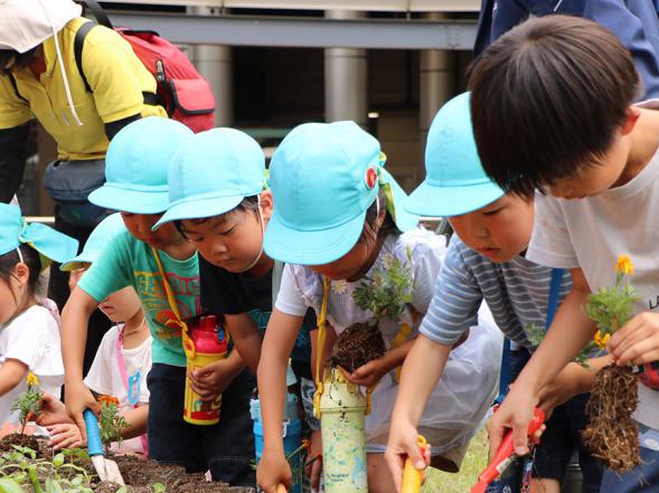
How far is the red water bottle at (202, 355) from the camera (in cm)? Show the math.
Endpoints: (205, 315), (206, 425)
Physical size ~ 35.2 cm
Apparent size = sqrt((206 - 205)**2 + (425 - 315)**2) = 110 px
Focal length ~ 1200 px
Distance from the camera = focal length * physical size / apparent size = 1200 * 35.2 / 110 = 384.0 cm
